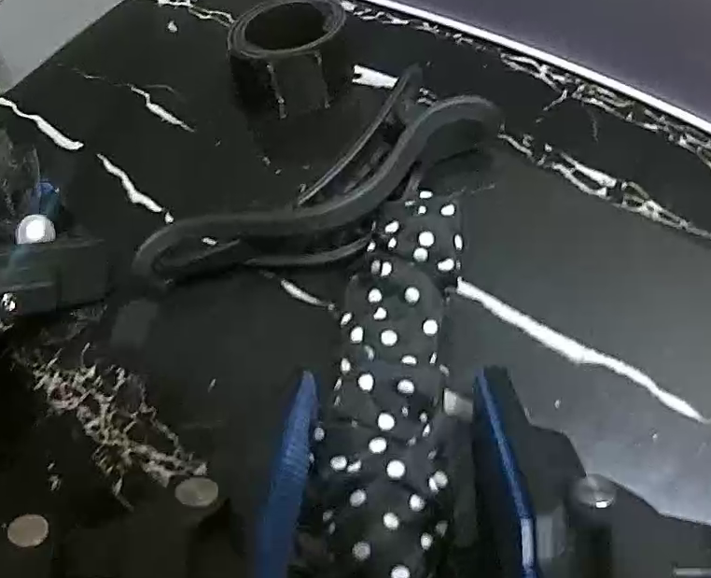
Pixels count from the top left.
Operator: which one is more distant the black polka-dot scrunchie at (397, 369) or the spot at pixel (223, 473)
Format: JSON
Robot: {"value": "black polka-dot scrunchie at (397, 369)"}
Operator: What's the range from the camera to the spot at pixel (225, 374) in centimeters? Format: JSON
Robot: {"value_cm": 14.6}
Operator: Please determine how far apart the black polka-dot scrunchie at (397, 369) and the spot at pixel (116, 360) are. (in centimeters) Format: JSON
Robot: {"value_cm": 8.5}
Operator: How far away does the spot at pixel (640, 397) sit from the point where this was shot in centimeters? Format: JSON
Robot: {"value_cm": 12.7}
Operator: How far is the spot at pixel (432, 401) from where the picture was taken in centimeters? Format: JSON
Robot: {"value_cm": 11.1}
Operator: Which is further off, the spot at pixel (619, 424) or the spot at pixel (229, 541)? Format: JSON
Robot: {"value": "spot at pixel (619, 424)"}
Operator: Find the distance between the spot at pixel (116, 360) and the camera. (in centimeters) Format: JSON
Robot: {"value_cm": 15.2}
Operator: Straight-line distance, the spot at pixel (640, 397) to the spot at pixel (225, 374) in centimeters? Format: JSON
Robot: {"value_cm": 10.5}
